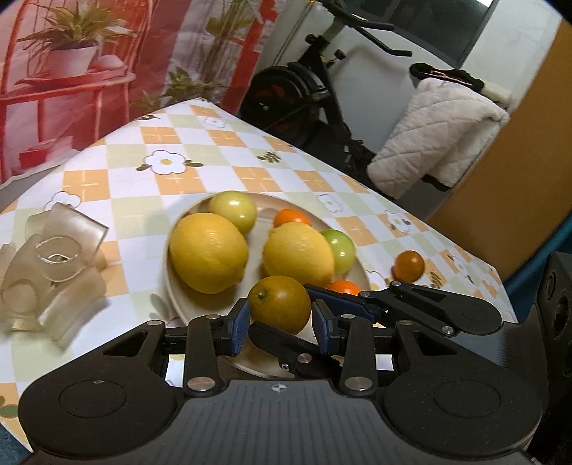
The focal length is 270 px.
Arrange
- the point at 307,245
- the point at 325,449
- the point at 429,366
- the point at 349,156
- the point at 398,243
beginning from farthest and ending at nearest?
the point at 349,156 > the point at 398,243 > the point at 307,245 > the point at 429,366 > the point at 325,449

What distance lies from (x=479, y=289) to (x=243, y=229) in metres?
0.51

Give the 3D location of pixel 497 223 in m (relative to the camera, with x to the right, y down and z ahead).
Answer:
(0.611, -0.054, 0.566)

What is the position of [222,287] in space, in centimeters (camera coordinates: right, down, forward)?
(-4.1, 3.2, 18.5)

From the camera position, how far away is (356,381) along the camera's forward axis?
0.201 ft

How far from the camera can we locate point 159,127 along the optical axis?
0.35 m

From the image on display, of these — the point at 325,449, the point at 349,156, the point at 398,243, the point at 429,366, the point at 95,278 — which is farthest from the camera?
the point at 349,156

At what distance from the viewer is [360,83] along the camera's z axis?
1.17 m

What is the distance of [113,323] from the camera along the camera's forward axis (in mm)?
158

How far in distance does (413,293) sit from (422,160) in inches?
29.41

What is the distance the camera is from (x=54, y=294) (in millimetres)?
124

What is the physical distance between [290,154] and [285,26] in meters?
1.26

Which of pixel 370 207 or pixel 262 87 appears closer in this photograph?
pixel 370 207

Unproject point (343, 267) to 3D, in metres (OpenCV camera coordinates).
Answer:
(0.061, 0.024, 0.250)

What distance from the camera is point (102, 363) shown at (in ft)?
0.20

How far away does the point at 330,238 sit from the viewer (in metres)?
0.25

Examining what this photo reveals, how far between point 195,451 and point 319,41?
132.1cm

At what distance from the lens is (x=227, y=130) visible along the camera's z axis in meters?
0.43

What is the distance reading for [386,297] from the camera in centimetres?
16.3

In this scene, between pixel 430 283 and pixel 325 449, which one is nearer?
pixel 325 449

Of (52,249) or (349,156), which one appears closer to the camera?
(52,249)

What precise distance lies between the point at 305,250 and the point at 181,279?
0.10 m

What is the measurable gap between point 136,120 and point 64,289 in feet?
1.05
